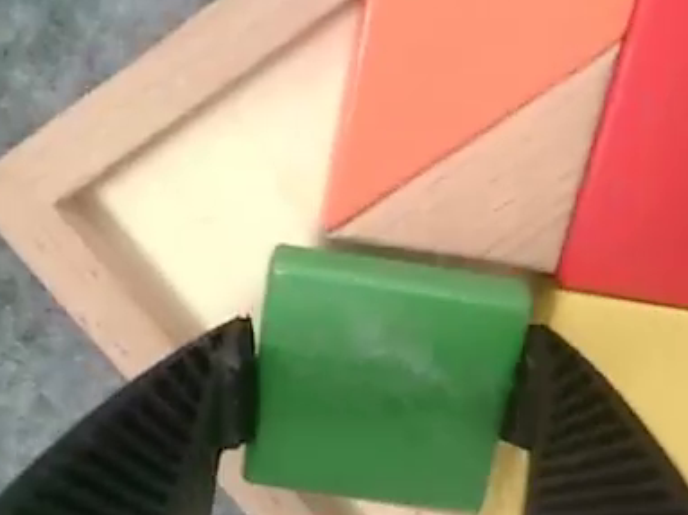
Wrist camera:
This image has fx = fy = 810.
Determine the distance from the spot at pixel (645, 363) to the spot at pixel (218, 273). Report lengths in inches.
2.7 in
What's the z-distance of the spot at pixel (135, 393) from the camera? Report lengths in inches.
4.1 in
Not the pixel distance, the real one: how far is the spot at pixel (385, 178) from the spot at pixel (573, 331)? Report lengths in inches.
1.5 in
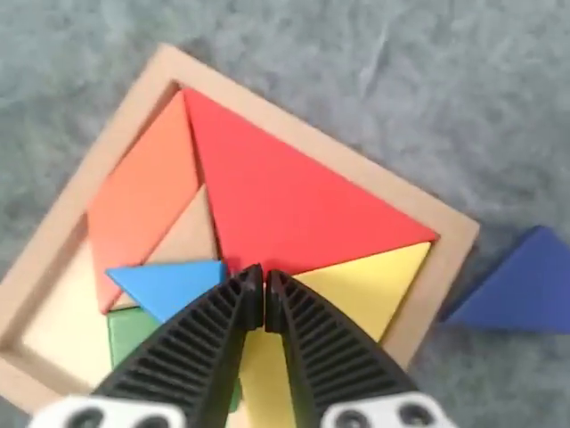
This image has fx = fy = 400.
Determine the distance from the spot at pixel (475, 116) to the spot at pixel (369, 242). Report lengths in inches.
2.4 in
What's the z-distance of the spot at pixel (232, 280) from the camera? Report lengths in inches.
4.4 in
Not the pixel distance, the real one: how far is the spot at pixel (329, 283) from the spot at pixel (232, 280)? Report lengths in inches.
1.3 in
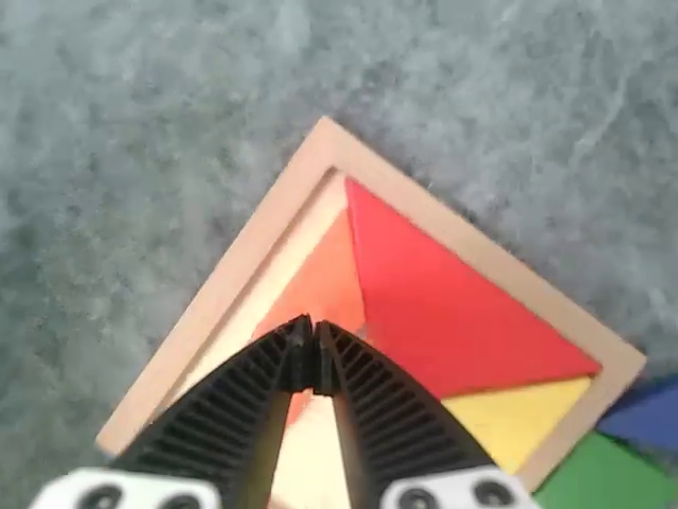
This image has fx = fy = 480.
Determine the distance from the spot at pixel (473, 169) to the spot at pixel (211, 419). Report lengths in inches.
3.9 in
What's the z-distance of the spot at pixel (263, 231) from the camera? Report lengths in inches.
5.5 in
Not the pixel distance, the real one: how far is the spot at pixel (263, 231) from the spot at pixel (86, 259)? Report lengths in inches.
2.2 in
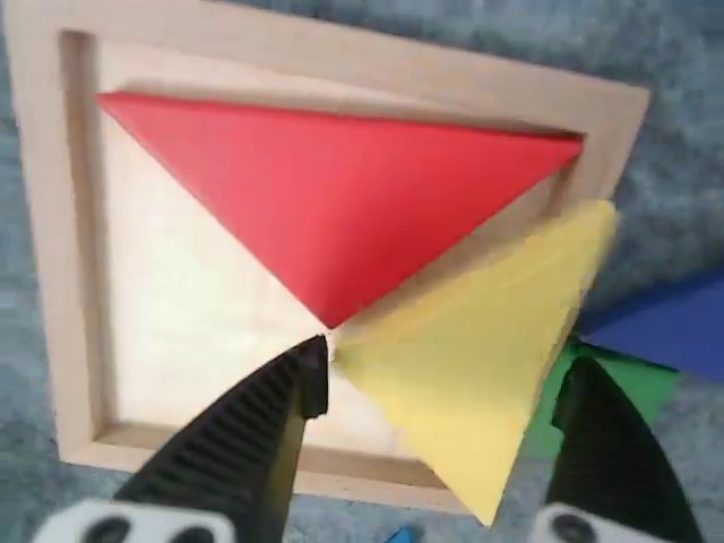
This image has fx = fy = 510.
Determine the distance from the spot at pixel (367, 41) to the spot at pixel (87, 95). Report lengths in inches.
2.4 in
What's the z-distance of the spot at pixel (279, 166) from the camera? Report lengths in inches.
4.3 in
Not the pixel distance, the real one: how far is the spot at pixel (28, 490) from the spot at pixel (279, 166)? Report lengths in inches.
5.6 in
